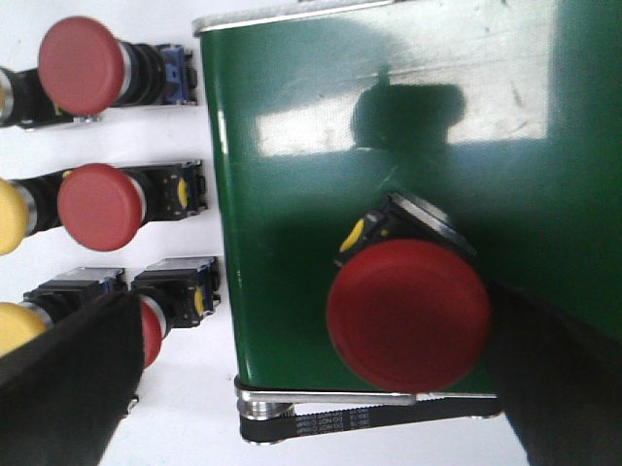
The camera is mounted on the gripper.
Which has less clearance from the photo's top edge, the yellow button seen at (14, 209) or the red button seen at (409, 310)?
the yellow button
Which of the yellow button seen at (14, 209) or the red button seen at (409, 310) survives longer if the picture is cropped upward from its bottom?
the yellow button
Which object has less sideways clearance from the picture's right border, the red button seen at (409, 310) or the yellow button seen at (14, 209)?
the red button
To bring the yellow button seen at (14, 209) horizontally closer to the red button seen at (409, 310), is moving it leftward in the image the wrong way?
yes
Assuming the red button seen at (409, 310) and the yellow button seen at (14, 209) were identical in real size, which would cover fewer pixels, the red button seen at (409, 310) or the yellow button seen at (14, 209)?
the yellow button
